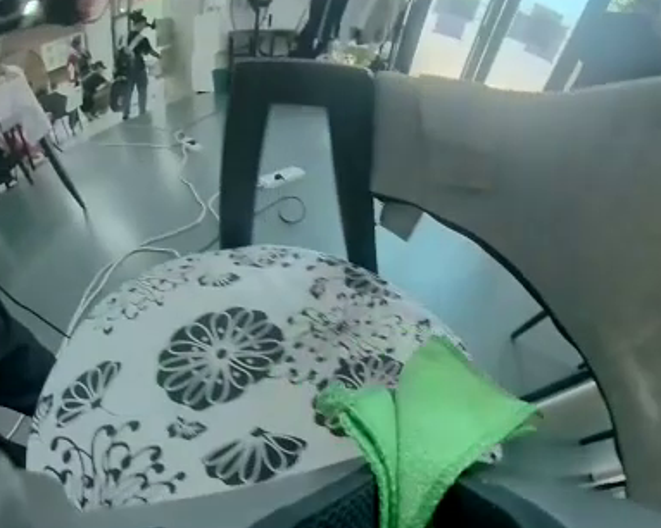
Input: How far off is the spot at pixel x=299, y=333 from the spot at pixel x=182, y=452, in inches? Format: JSON
Output: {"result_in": 5.2}
Input: How far off is the spot at pixel x=580, y=204 from the seat at pixel x=206, y=368, in inches? Format: JSON
Output: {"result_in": 12.3}
Input: How far off is the spot at pixel x=358, y=187 from the spot at pixel x=644, y=244, in inches? Format: JSON
Output: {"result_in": 9.8}
Input: How far off is the spot at pixel x=206, y=392 from the spot at pixel x=554, y=161, in inches? Format: JSON
Output: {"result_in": 12.4}
Input: distance from camera to the spot at pixel x=206, y=392, in inches? Format: JSON
Output: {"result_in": 7.4}
Input: What is the distance between the camera and the spot at pixel x=580, y=204, in inches? Format: JSON
Output: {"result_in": 5.2}
